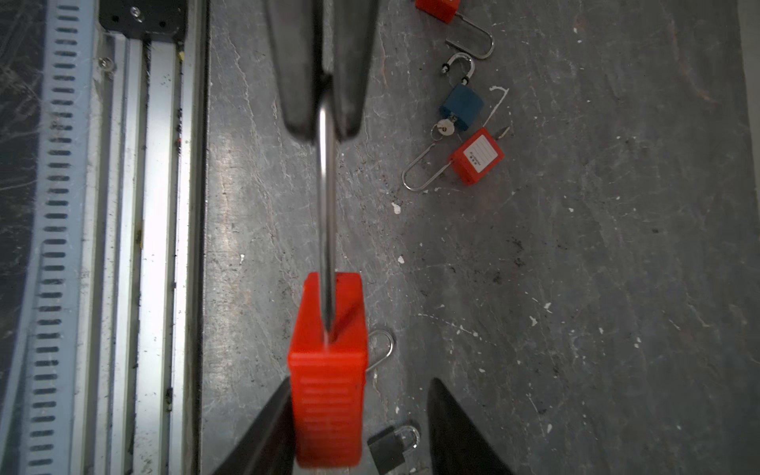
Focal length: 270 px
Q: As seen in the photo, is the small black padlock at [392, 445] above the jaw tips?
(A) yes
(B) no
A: (B)
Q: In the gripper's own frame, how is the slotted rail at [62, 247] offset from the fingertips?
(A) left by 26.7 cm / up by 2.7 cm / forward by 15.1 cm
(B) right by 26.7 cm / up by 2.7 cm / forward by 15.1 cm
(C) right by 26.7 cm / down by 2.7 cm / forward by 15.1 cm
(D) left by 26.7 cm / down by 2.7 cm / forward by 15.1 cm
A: (D)
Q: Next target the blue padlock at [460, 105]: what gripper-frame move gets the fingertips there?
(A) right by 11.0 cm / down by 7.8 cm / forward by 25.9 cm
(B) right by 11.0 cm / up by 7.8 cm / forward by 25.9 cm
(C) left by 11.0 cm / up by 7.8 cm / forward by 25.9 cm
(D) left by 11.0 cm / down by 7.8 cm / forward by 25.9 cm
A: (B)
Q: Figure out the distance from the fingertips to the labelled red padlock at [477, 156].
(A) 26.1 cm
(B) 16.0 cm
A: (A)
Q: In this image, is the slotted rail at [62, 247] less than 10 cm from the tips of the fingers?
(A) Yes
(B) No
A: (B)
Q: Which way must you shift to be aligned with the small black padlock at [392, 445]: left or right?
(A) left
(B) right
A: (B)
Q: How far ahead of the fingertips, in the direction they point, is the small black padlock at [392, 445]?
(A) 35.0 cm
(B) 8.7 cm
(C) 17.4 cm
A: (B)
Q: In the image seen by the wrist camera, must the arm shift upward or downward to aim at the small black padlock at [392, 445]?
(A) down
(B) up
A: (A)
